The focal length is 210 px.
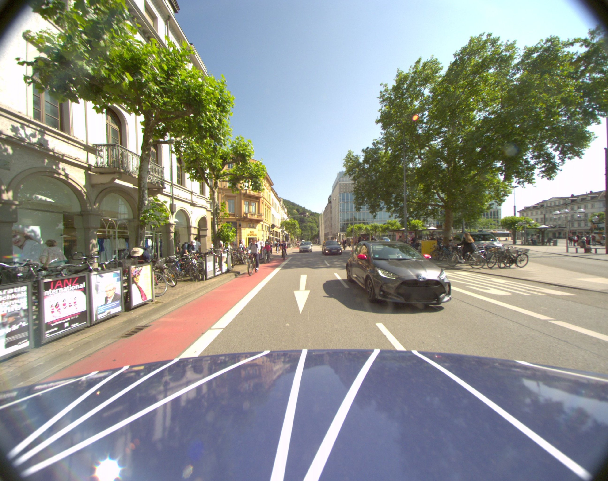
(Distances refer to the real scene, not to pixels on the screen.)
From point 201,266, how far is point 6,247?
16.4ft

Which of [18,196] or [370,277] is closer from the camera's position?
[370,277]

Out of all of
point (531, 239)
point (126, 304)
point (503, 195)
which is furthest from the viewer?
point (531, 239)

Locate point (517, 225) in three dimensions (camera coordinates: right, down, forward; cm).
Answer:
(3608, -288, 3635)

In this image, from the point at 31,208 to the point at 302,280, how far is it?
33.5 feet

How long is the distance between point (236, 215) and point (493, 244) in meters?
33.7

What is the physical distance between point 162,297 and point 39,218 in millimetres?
6479

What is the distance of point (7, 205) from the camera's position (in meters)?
5.99

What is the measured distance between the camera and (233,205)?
4397cm

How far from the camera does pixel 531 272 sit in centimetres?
977

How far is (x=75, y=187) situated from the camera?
7.85 metres

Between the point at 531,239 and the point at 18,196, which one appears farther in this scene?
the point at 531,239

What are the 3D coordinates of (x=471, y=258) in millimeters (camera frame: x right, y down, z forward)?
(8408, 776, 10772)

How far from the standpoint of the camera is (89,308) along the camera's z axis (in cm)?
379

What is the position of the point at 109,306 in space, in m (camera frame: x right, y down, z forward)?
(-3.84, 1.24, 4.19)

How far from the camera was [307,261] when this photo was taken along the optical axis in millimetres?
16061

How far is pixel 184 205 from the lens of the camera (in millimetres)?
15031

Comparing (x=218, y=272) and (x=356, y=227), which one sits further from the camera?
(x=356, y=227)

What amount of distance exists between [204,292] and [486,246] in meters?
17.1

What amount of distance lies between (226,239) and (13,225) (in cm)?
741

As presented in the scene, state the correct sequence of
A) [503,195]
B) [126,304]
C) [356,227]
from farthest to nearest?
[356,227], [503,195], [126,304]

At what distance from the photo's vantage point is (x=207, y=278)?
27.2 ft

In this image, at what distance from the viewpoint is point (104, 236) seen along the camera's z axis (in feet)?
34.3
